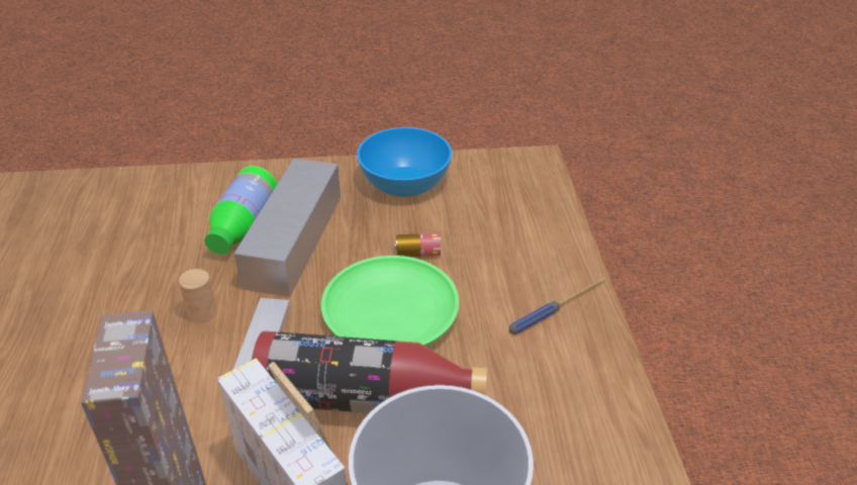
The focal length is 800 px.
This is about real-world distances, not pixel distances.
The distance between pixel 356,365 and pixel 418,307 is 15.8 centimetres.
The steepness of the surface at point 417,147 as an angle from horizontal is 63 deg.
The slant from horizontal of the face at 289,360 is 26 deg.
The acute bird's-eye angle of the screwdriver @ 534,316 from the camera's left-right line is 36 deg.
